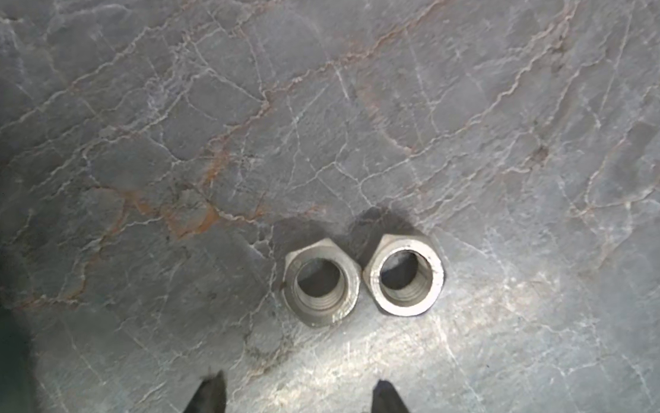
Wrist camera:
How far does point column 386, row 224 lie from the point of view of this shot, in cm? 14 cm
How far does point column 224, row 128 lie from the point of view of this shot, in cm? 12 cm
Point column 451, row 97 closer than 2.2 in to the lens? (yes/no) no
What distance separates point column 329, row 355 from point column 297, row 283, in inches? 1 in
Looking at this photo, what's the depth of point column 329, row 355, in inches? 6 in
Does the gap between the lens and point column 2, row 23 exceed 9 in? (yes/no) no
